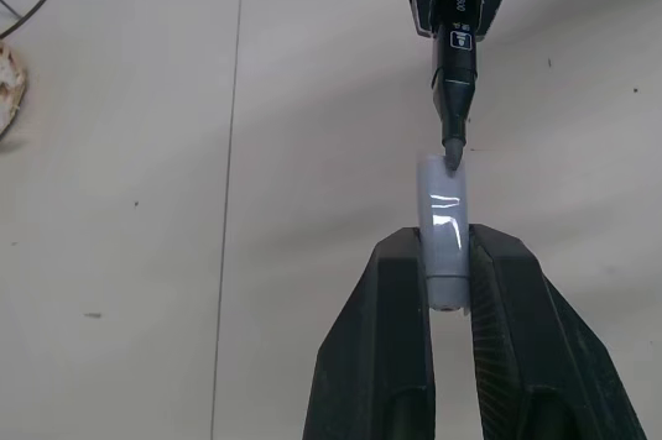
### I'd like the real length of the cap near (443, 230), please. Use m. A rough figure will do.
Best guess, 0.03 metres.

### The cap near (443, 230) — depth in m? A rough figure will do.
It's 0.09 metres away.

